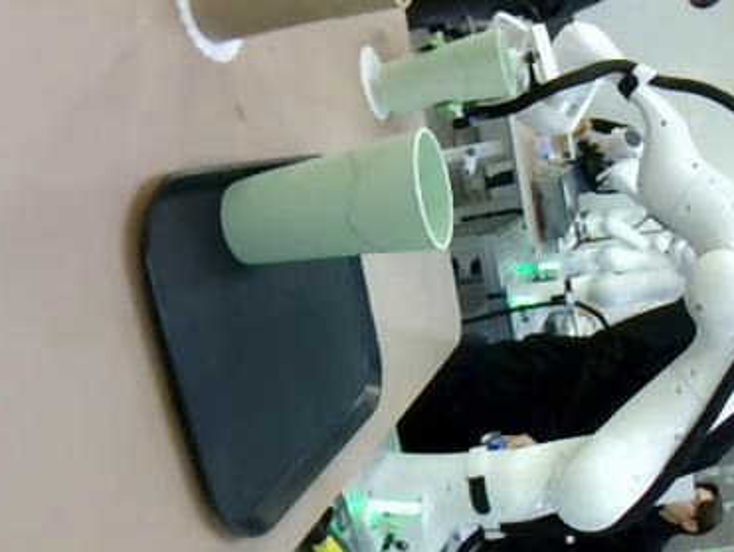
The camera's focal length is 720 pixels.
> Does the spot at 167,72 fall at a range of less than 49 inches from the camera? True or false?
True
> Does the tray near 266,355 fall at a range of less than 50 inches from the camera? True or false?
True
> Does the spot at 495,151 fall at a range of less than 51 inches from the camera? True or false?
False
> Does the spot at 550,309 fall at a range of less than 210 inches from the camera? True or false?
True
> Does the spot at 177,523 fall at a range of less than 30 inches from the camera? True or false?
True
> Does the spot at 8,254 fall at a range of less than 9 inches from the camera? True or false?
False
